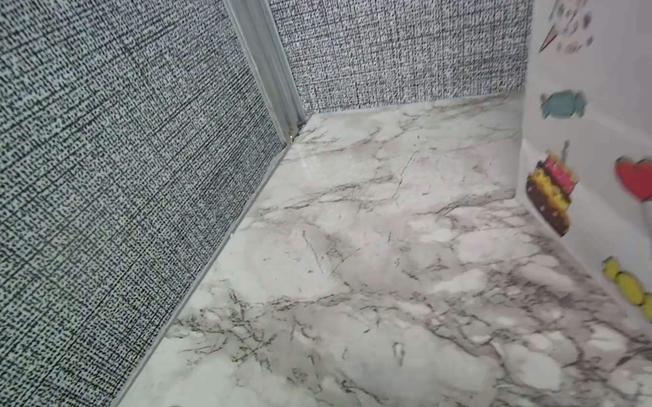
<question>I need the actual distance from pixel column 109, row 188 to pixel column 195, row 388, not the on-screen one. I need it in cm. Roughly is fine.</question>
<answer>Roughly 20 cm in a straight line.</answer>
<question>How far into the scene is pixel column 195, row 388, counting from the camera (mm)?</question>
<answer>Roughly 242 mm from the viewpoint.</answer>
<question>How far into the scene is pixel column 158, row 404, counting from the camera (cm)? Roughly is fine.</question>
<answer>About 24 cm.</answer>
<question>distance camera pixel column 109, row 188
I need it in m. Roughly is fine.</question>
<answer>Estimated at 0.33 m.</answer>
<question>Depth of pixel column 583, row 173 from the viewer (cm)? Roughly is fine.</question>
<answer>The depth is 19 cm.</answer>
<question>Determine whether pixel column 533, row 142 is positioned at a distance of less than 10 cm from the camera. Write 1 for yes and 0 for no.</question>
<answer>0</answer>
